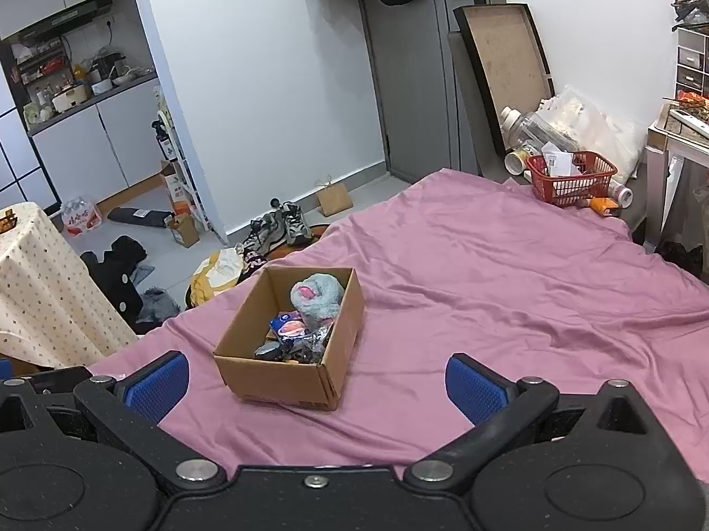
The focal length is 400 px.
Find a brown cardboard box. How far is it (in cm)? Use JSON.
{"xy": [278, 377], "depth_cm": 47.1}
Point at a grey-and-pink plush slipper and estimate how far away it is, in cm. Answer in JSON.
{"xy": [318, 294], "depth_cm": 57.6}
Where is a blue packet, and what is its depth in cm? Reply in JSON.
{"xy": [289, 324], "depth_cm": 59.5}
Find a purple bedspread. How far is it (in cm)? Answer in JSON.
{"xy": [519, 292], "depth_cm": 56.8}
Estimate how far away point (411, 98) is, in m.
1.611
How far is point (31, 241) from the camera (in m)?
0.649
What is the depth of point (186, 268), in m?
1.666
